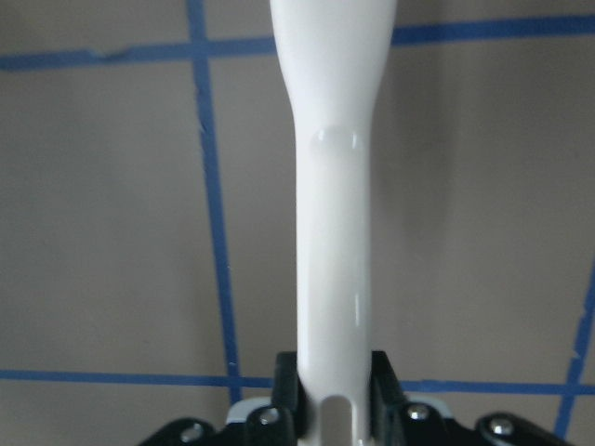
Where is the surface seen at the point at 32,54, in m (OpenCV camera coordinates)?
(-0.159, -0.097, 0.250)

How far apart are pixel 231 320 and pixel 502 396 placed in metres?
0.200

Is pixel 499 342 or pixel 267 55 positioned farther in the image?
pixel 499 342

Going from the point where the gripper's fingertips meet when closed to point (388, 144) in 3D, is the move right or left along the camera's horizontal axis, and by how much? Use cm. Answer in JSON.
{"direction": "right", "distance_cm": 3.9}

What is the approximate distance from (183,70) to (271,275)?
139 mm

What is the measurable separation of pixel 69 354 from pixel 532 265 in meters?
0.339

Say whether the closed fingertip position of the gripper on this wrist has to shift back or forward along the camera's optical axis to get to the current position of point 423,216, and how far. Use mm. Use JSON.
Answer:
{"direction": "forward", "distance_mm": 104}

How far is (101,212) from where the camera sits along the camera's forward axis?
0.936 ft

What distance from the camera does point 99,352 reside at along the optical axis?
0.329 meters

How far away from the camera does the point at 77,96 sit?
10.11 inches

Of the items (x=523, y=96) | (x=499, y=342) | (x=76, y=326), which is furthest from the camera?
(x=76, y=326)

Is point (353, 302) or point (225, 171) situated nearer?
point (353, 302)

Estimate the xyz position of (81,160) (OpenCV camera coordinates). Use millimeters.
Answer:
(-141, -38, 273)

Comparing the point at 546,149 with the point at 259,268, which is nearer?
the point at 546,149

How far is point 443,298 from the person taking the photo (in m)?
0.281

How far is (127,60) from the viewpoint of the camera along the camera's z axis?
24.6 cm

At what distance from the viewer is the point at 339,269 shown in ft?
0.448

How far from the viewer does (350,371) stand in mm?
136

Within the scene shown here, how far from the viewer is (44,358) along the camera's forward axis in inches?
13.24

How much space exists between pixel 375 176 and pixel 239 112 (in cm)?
8.8

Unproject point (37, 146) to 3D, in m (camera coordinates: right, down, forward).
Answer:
(-0.169, -0.047, 0.272)

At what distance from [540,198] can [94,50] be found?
273 mm

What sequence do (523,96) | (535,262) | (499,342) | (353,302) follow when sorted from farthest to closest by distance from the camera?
1. (499,342)
2. (535,262)
3. (523,96)
4. (353,302)

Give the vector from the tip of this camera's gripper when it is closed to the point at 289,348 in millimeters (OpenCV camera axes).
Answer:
(-21, 33, 149)

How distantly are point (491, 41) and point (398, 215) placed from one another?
0.107 m

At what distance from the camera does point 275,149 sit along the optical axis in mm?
258

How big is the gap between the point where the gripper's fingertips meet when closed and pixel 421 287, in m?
0.139
